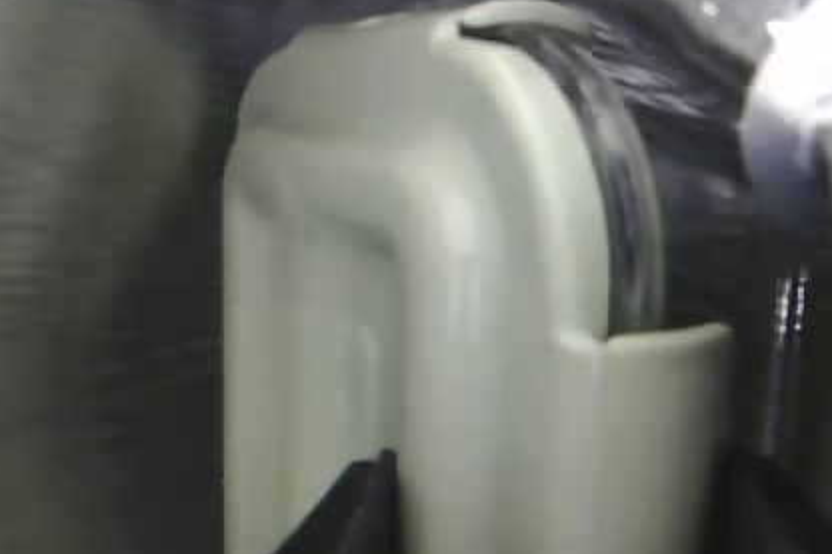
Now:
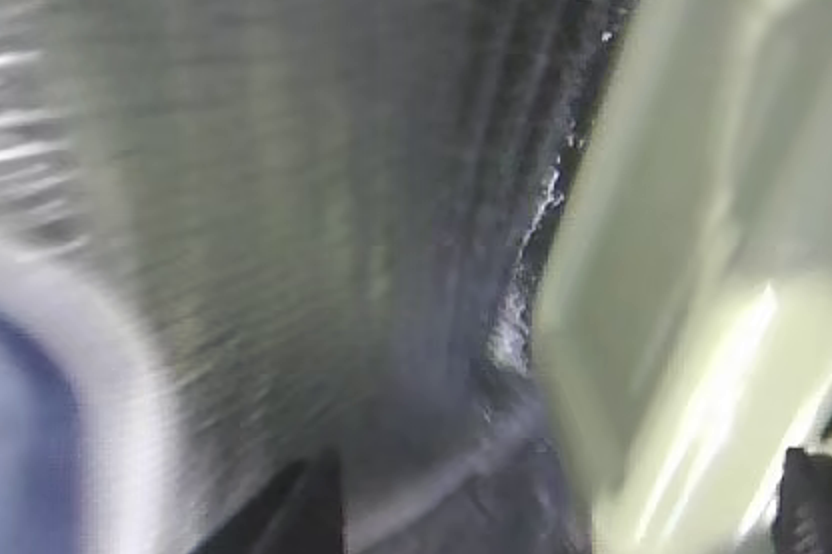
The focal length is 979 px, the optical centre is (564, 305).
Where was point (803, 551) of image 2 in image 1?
on the gripper
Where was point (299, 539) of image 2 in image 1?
on the gripper
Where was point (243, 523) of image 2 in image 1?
on the gripper
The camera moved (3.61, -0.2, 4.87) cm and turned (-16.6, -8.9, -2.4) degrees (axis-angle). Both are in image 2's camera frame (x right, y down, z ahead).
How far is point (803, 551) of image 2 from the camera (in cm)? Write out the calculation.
Match in image 1: it moves with the camera, so can't triangulate
Depth by eye ~ 10.7 cm
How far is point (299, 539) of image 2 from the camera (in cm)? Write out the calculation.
Match in image 1: it moves with the camera, so can't triangulate
Depth by eye ~ 9.9 cm
